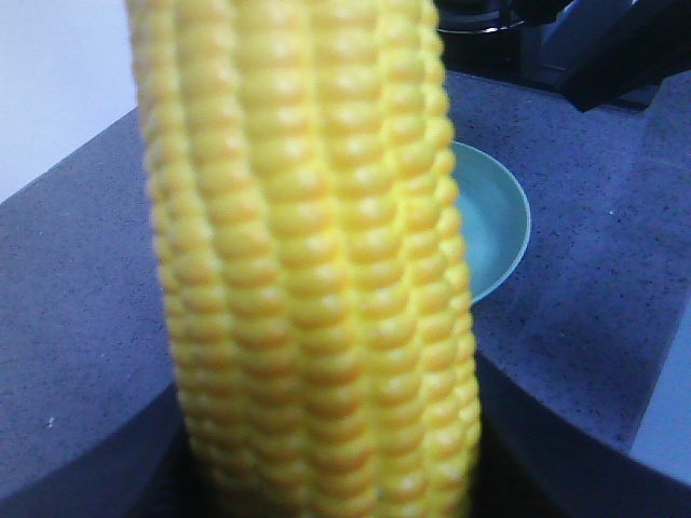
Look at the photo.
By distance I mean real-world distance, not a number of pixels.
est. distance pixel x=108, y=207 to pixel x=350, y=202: 50.2 cm
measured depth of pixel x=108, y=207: 52.3 cm
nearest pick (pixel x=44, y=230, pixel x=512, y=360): pixel x=512, y=360
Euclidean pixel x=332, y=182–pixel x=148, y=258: 42.7 cm
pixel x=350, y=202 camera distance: 7.3 cm
